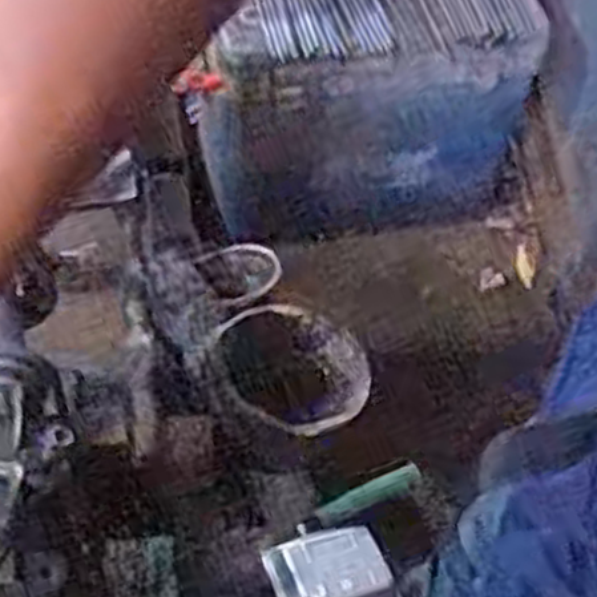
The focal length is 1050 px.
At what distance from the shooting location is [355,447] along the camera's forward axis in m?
0.817

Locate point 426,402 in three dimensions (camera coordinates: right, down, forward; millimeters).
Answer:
(100, 83, 832)

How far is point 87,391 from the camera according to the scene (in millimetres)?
760

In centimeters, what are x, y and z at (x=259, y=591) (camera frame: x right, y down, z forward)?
(-2.9, 22.5, 78.7)

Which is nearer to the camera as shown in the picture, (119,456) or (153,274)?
(119,456)

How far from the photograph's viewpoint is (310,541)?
0.763 metres

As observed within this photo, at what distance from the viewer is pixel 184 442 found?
0.773 m

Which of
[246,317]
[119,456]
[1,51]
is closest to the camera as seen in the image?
[1,51]

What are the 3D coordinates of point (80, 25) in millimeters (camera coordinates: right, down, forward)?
(-65, -80, 325)

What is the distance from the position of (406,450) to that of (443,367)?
0.076m

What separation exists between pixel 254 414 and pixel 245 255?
196 millimetres

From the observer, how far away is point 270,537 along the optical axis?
31.37 inches

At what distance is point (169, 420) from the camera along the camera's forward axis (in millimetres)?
772

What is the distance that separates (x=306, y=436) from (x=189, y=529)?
11.6 cm

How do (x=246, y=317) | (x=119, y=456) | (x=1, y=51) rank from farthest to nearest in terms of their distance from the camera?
1. (x=246, y=317)
2. (x=119, y=456)
3. (x=1, y=51)

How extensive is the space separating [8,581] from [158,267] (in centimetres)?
32.8

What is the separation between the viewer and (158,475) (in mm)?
764

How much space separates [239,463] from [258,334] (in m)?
0.107

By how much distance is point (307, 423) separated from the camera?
31.95 inches

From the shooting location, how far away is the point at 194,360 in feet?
2.656

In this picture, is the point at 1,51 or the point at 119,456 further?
the point at 119,456

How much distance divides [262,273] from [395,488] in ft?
0.810
